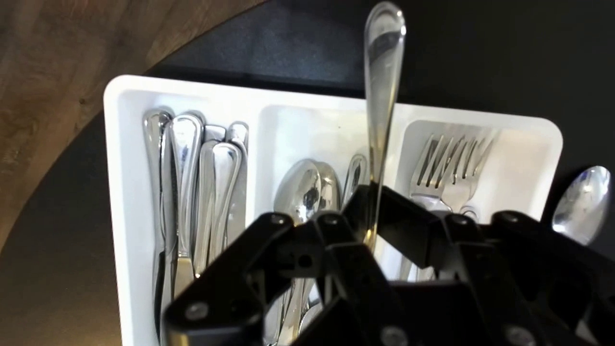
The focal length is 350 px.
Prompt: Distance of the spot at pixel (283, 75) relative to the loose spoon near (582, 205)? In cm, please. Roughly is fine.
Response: 25

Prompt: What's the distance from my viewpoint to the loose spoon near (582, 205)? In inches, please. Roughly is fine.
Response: 11

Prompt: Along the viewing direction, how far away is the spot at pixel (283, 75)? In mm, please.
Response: 261

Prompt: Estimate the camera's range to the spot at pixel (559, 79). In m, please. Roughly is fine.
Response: 0.25

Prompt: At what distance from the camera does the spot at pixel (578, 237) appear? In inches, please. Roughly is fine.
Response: 11

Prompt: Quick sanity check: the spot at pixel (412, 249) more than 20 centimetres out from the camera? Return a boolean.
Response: False

